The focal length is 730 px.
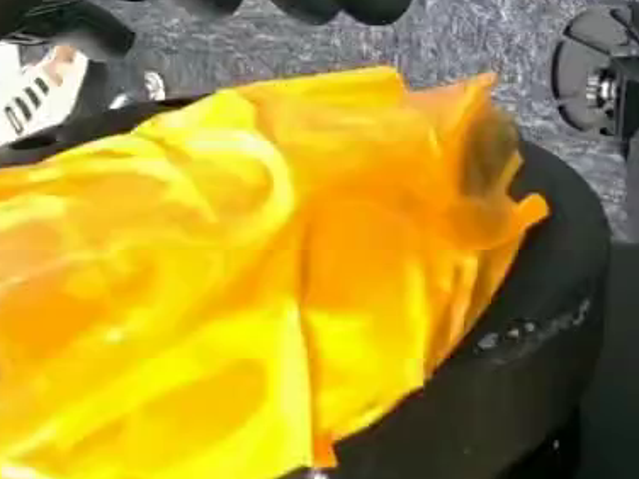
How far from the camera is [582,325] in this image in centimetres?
9.4

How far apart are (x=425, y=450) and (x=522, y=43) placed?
2.204ft

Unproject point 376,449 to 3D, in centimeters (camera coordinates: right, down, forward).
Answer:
(0.6, 2.2, 7.8)

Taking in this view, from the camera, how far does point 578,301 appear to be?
93 millimetres

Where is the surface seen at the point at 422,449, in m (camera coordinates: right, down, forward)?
(0.011, 0.022, 0.081)

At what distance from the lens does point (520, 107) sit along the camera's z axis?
2.346 ft

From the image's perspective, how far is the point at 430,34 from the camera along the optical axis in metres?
0.734

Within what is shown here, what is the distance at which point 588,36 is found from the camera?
64.7 centimetres

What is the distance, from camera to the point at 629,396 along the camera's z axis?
0.134 metres

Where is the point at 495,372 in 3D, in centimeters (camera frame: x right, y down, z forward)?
(1.8, 1.4, 8.2)

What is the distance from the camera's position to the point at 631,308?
164 mm

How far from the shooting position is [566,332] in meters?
0.090

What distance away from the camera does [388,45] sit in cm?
75.7
